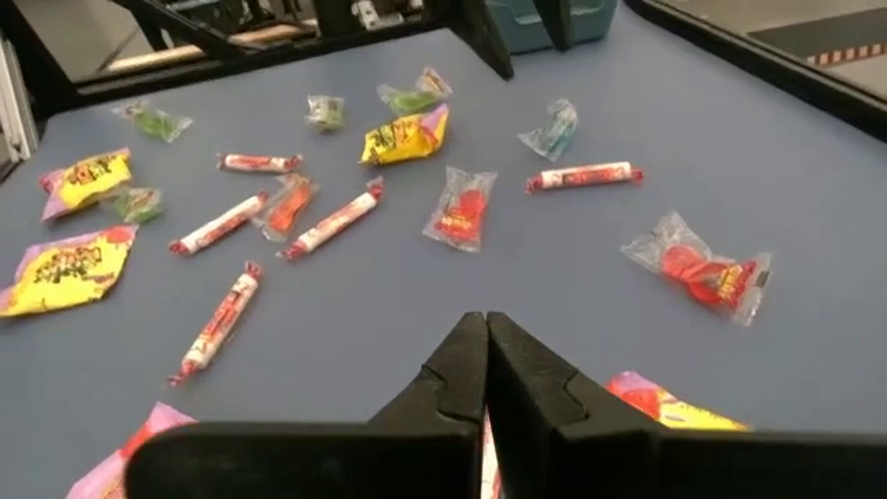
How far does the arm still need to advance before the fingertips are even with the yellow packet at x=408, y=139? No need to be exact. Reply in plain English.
28 cm or so.
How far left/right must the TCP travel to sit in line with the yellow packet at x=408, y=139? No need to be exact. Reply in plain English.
Around 4 cm left.
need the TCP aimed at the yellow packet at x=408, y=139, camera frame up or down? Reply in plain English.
Go up to aim at the yellow packet at x=408, y=139.
